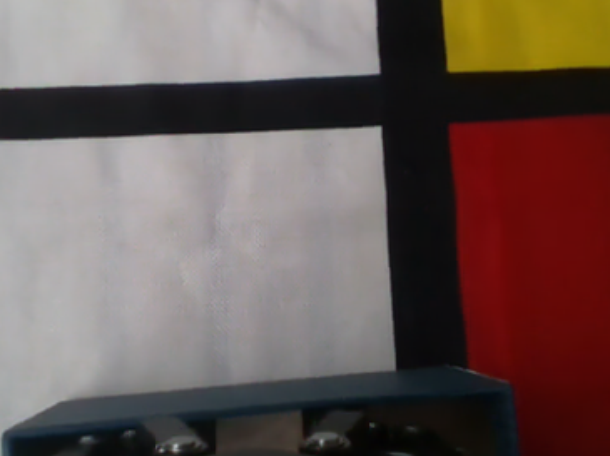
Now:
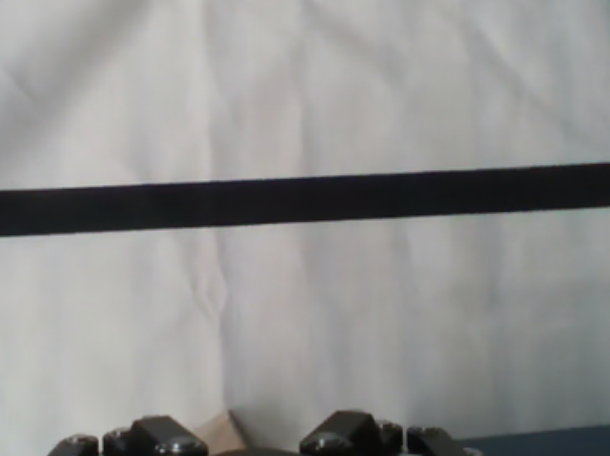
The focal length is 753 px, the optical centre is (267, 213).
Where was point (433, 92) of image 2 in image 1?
out of view
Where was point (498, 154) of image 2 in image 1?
[228, 65]
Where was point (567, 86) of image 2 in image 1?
out of view
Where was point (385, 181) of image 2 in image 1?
[92, 94]
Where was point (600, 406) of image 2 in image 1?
[333, 358]
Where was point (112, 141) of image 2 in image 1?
out of view
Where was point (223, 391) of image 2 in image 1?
out of view
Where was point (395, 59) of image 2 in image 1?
out of view
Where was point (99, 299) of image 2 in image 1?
out of view
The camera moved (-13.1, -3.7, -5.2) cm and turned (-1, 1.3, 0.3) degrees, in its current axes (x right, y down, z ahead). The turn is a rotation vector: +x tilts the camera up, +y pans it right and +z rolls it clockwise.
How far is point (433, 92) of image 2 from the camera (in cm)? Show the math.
In image 1: out of view, so can't triangulate
Estimated depth ~ 35.4 cm
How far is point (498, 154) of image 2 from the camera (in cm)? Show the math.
In image 1: (228, 65)
Lens distortion: small
Corrected for the turn = (228, 65) rotated by (1, -1.3, -0.3) degrees = (210, 51)
Shift in x = 210 - 498 = -288 px
Pixels from centre = 210 - 267 = -57 px
Depth = (focal length * move right - pixels from centre * move ahead) / shift = (753 * (-13.1) - (-57) * (-5.2)) / (-288) = (-9864.3 - 296.4) / (-288) = -10160.7 / (-288) = 35.3 cm
